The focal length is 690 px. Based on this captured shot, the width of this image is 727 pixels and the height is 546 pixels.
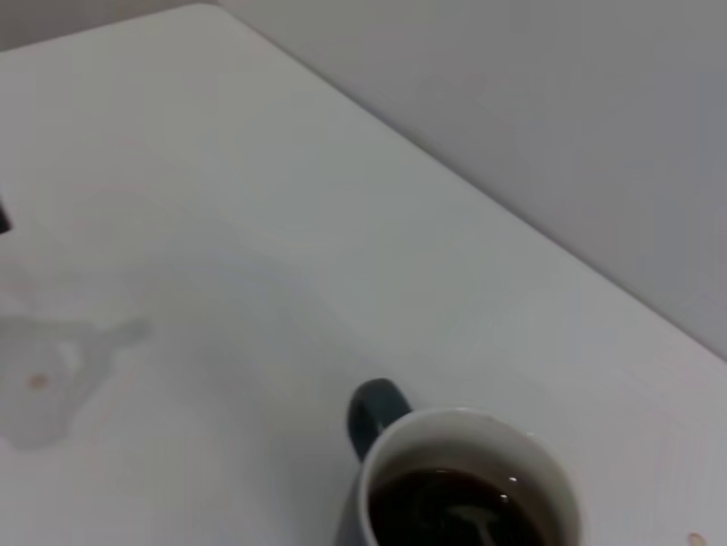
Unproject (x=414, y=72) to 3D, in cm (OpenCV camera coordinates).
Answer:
(3.1, -14.5, 49.5)

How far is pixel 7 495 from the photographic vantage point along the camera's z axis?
310 mm

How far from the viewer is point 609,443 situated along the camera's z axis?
35.9 centimetres

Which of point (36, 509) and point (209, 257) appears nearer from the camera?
point (36, 509)

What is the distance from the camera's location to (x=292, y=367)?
371 mm

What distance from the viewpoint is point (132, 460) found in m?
0.327

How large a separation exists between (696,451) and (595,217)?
146 millimetres

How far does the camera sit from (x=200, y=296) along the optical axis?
0.401 meters

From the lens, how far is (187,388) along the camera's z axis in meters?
0.357

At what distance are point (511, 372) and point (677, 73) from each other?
6.90 inches

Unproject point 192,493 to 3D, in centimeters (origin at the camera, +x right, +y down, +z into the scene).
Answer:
(-8.2, 10.0, 31.8)

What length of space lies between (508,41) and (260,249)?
19.7cm

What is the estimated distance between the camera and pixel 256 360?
373 mm

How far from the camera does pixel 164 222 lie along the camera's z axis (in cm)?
44.2

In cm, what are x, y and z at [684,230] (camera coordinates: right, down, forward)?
(17.3, -2.4, 38.3)

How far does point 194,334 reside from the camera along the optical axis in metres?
0.382

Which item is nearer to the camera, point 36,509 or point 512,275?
point 36,509

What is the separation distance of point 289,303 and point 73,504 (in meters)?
0.153

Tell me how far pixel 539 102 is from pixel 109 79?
34.1 cm

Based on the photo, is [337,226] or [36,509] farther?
[337,226]

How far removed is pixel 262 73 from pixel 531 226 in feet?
0.871
